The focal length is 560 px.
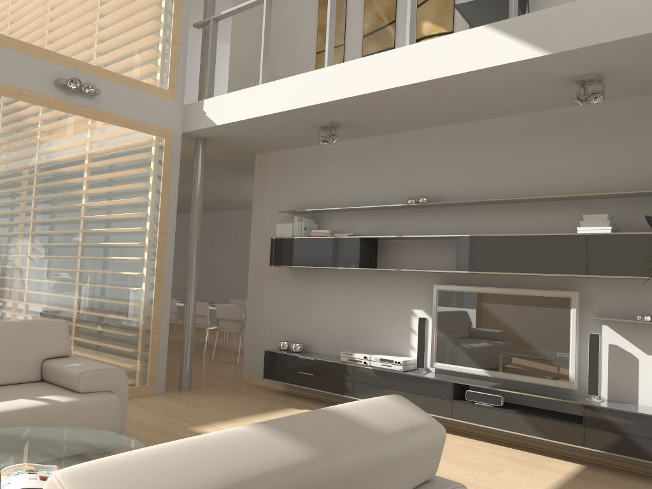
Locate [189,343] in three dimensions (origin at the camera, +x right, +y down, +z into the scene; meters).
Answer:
(-1.44, 1.04, 5.94)

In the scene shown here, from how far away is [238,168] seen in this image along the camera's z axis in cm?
775

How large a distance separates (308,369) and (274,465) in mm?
4346

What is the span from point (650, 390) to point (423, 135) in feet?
9.23

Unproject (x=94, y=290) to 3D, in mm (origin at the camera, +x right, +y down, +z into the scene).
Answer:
(-2134, 420, 5205)

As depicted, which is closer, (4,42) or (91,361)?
(91,361)

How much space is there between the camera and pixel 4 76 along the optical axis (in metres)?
4.62

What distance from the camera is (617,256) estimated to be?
3.90 m

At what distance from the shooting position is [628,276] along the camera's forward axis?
3.85 m

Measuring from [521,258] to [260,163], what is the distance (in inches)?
137

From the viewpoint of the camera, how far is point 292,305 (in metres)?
6.23

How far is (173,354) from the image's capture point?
8.46 m

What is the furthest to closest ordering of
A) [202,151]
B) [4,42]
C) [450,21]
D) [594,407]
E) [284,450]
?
[202,151] > [450,21] > [4,42] > [594,407] > [284,450]

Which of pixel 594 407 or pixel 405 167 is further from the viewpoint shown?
pixel 405 167

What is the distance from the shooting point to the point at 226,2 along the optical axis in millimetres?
8672

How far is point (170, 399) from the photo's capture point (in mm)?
5492

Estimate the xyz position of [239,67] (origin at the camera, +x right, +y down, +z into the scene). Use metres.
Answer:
(-1.09, -2.23, 7.13)

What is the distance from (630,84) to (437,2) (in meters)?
2.11

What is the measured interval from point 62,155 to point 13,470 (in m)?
3.36

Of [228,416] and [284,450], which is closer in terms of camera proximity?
[284,450]

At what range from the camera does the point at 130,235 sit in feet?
18.0

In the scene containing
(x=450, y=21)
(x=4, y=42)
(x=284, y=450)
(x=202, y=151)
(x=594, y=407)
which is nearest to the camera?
(x=284, y=450)

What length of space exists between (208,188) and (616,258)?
23.5ft
